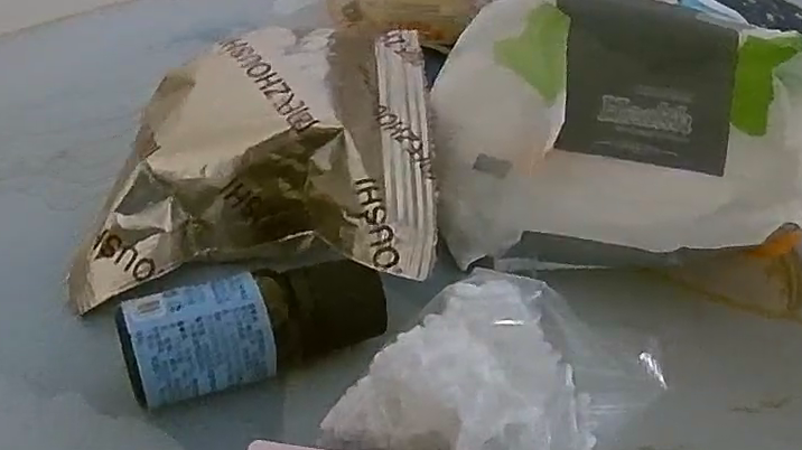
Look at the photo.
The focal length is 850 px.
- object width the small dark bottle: 2.5 cm
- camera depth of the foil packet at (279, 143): 19.9 cm
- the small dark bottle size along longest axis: 6.1 cm
